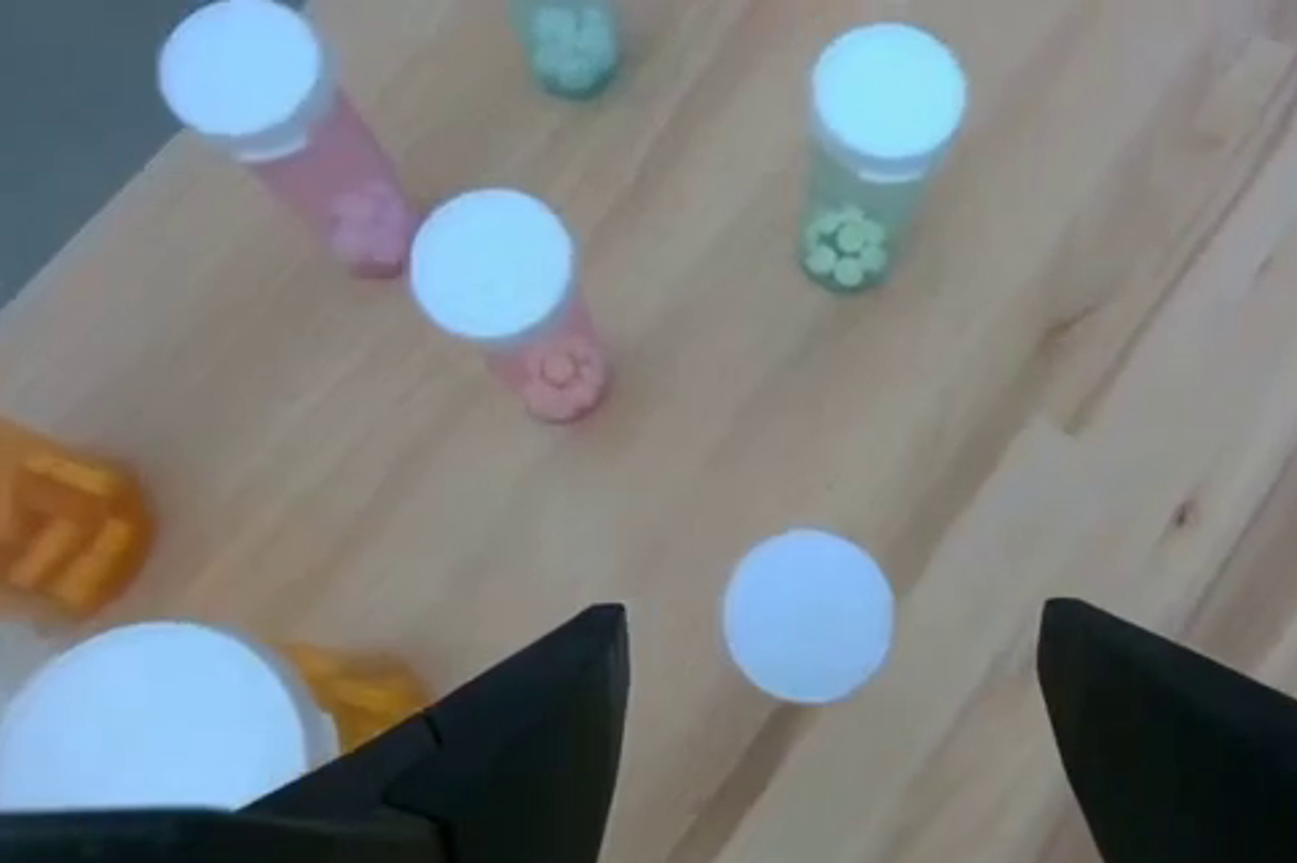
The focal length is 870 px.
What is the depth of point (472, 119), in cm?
20.9
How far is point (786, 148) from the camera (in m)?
0.211
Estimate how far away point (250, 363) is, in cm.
19.7
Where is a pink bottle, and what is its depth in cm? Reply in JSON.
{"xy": [810, 615], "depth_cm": 13.1}
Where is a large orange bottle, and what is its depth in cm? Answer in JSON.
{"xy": [143, 711], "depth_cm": 12.0}
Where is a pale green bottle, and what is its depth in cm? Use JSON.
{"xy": [885, 97], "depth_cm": 14.7}
